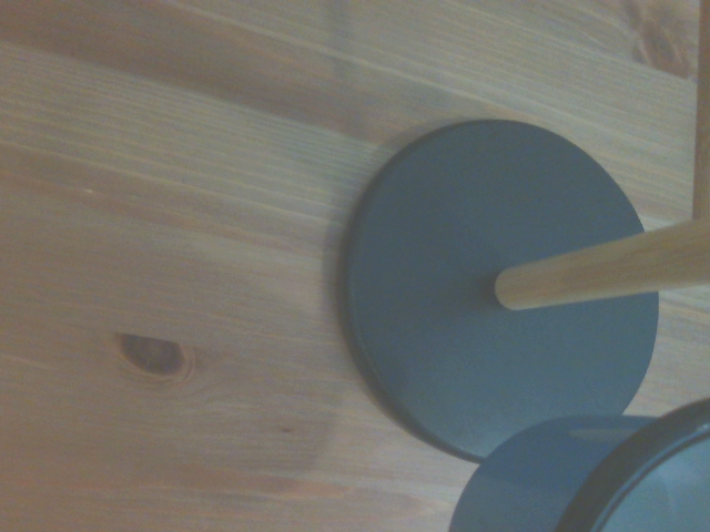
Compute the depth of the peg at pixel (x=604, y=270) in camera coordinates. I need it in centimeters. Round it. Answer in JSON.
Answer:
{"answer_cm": 23}
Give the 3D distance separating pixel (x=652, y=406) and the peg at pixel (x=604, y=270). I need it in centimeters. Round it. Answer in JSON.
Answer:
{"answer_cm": 14}
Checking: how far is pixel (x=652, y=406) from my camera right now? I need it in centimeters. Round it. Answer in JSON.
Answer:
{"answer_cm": 33}
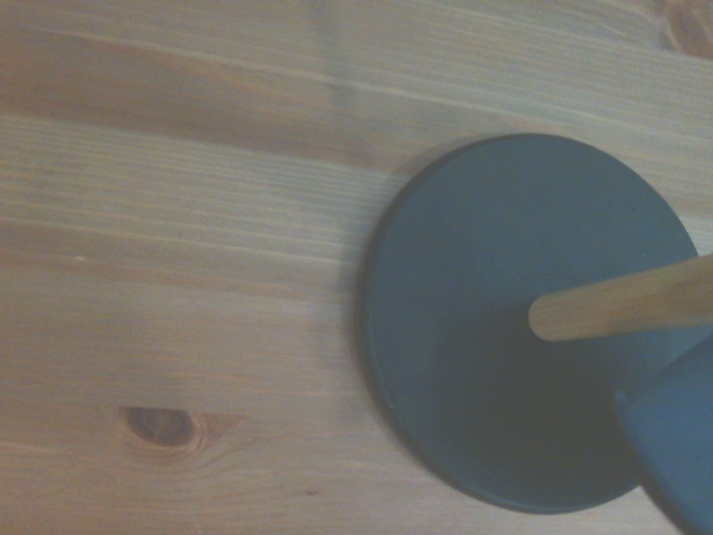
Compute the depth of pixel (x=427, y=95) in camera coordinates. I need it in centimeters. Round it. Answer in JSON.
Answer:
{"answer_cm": 29}
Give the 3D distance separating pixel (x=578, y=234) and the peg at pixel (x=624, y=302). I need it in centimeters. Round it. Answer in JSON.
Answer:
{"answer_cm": 8}
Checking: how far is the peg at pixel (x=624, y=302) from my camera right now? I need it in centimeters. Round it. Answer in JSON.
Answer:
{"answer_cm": 21}
